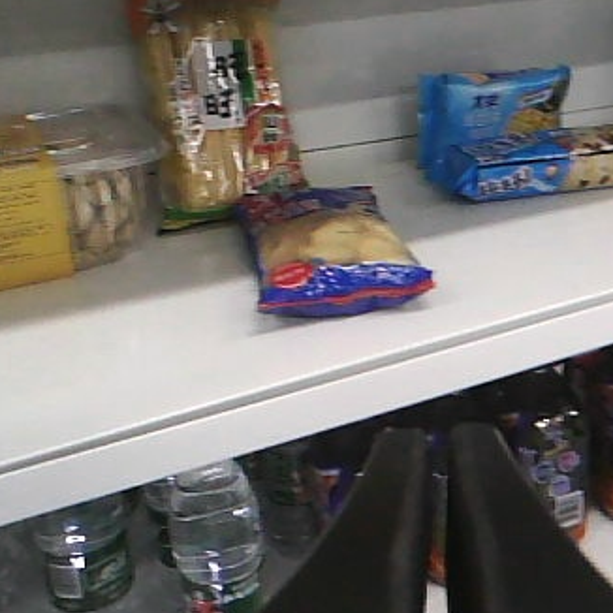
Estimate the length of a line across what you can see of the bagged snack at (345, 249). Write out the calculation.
Physical span ≈ 10.5 cm
Edges: (255, 258), (403, 244)
Span in pixels = √((403 − 255)² + (258 − 244)²) = 149 px
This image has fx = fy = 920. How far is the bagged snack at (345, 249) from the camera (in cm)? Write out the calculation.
Depth = focal length × physical span / span in pixels = 920 × 10.5 / 149 = 64.8 cm
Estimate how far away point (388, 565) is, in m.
0.08
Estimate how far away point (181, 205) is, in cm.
74.9
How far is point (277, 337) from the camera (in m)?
0.59
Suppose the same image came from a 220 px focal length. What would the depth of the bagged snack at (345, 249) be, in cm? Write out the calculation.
Depth = focal length × physical span / span in pixels = 220 × 10.5 / 149 = 15.5 cm
